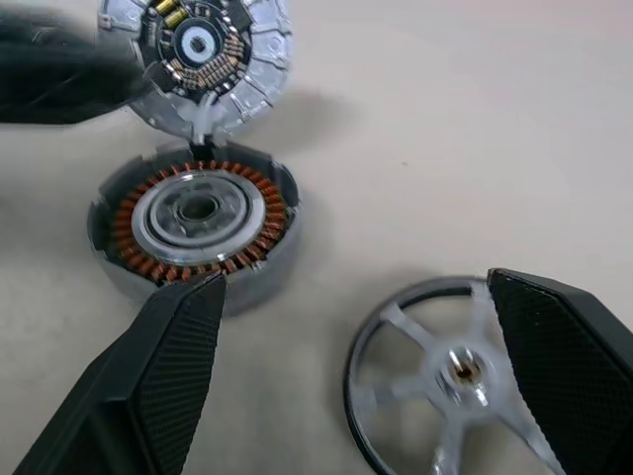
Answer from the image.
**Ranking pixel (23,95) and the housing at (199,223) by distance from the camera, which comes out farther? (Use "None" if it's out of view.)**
The housing at (199,223)

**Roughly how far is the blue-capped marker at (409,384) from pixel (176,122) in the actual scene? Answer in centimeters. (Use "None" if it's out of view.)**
None

